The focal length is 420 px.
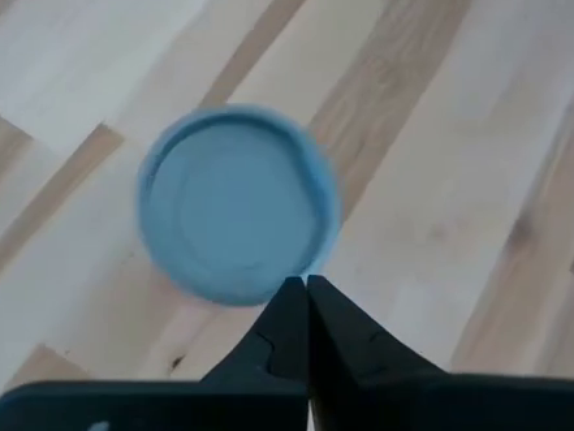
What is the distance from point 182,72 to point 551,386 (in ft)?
0.643

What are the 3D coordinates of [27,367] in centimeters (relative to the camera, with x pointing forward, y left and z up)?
(15.9, 10.5, -6.2)

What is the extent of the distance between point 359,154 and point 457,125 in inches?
2.47

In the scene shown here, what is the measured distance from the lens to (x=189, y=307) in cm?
18.1

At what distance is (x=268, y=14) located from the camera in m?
0.216

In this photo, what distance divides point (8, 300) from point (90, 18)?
132 mm

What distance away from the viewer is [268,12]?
0.709ft

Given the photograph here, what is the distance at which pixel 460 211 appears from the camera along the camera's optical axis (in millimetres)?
228

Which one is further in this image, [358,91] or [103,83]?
[358,91]

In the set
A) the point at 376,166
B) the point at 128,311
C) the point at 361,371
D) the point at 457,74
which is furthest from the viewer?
the point at 457,74

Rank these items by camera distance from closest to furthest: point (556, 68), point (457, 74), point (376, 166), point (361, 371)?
point (361, 371) → point (376, 166) → point (457, 74) → point (556, 68)

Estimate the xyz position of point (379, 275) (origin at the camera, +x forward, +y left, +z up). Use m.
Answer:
(0.209, -0.045, -0.030)

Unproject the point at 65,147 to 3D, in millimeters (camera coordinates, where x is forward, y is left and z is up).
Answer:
(177, 98, 30)

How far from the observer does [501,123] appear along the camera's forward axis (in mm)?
245

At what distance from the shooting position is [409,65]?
234 millimetres

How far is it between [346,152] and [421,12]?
9.9cm

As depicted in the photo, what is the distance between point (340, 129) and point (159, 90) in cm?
9.1

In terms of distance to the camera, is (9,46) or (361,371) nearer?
(361,371)

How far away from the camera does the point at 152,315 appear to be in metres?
0.176

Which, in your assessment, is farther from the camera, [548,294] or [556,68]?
[556,68]

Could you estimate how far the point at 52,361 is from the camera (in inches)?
6.38

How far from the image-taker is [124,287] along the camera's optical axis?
17.5cm

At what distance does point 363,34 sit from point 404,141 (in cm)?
6.2
